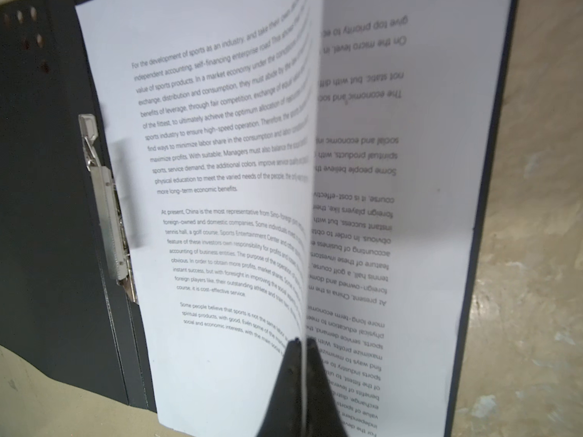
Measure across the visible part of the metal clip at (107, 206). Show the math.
True size ≈ 12.6 cm
Edges: (87, 114), (126, 293)
Size in pixels = sqrt((126 - 87)^2 + (293 - 114)^2) = 183 px
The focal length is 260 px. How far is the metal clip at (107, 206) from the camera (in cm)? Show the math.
Distance = focal length * true size / size in pixels = 260 * 12.6 / 183 = 17.9 cm
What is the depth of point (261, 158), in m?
0.14
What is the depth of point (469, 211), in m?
0.12
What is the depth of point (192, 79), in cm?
14.7
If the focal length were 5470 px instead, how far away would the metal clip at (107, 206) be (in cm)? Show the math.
Distance = focal length * true size / size in pixels = 5470 * 12.6 / 183 = 376.6 cm
